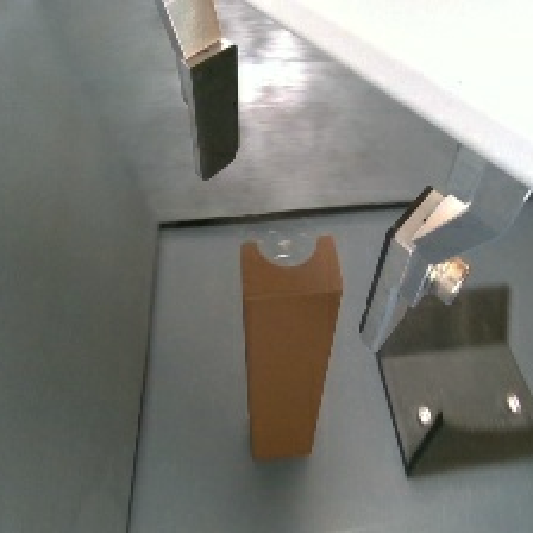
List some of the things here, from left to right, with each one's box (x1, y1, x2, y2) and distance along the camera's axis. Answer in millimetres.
1. metal bracket: [157, 0, 240, 181]; 124 mm
2. brown rectangular block: [240, 236, 343, 459]; 181 mm

